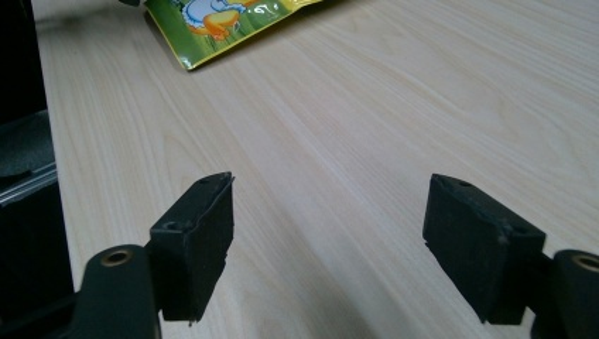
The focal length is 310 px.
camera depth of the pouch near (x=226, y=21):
25cm
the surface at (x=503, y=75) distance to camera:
20cm
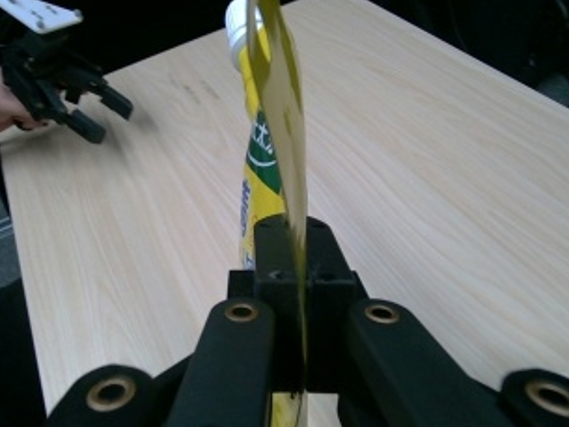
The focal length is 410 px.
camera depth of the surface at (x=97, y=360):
33cm
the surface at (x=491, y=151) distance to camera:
45cm
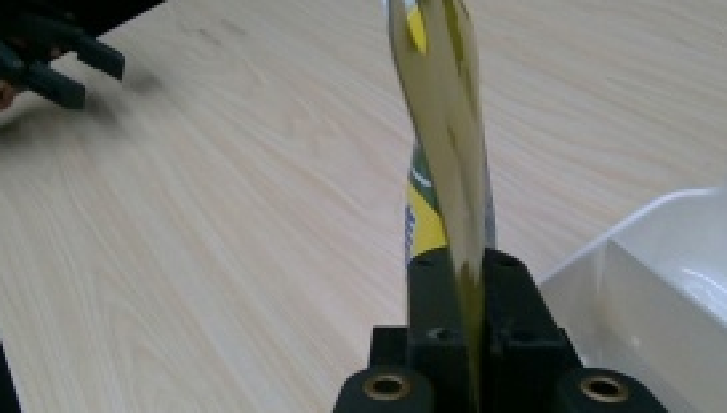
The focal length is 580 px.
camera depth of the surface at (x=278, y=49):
55cm
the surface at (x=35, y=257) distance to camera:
43cm
